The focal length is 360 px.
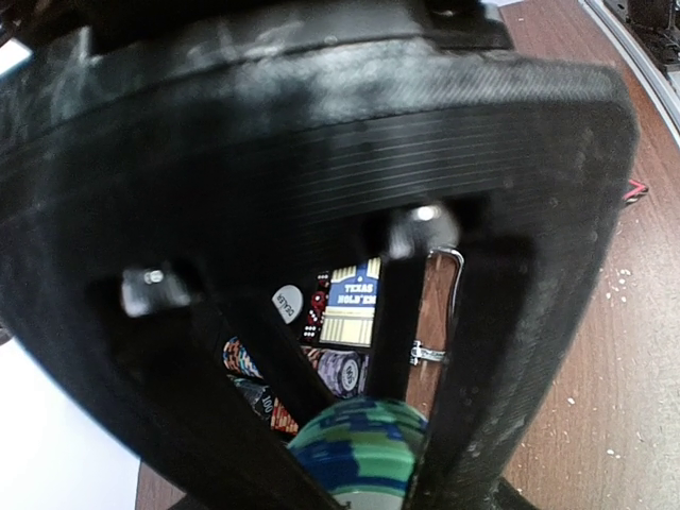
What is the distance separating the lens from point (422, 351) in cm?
27.6

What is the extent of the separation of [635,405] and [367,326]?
22.7cm

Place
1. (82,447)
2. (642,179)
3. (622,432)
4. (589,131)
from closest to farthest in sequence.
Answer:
(589,131) → (622,432) → (642,179) → (82,447)

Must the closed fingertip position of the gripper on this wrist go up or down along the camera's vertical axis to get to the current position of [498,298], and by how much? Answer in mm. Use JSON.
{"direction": "up", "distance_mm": 48}

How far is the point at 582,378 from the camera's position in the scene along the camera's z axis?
215 mm

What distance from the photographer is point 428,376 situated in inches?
11.05

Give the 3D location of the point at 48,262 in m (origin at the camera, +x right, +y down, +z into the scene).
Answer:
(-0.032, 0.000, 0.029)

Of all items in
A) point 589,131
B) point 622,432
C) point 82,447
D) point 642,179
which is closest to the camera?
point 589,131

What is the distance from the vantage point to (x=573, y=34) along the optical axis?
1.150 feet

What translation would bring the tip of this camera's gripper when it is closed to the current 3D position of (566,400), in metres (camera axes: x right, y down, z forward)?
(0.157, 0.046, 0.122)

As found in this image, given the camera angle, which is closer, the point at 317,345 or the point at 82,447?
the point at 317,345

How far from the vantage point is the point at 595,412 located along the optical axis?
0.199m

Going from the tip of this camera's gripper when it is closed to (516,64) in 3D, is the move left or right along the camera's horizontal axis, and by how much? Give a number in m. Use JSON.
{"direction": "right", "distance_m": 0.016}

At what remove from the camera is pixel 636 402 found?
0.607ft

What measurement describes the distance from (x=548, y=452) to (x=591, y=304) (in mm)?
116

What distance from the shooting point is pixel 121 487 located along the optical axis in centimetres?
39.6

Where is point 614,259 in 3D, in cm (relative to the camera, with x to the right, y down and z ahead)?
(21.4, -0.5, 23.5)

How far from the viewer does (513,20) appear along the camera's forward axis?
42.0 centimetres

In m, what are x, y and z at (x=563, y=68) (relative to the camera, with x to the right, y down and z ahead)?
(0.023, -0.022, 0.030)

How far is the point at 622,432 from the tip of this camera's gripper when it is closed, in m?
0.220

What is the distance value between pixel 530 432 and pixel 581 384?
52 millimetres

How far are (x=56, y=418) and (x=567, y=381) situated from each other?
1.949ft

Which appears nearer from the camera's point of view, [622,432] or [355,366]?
[622,432]

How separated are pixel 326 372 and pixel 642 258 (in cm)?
27.6

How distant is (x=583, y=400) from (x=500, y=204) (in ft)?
0.833

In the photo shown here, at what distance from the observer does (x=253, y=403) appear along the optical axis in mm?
309

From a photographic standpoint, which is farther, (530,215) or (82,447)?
(82,447)
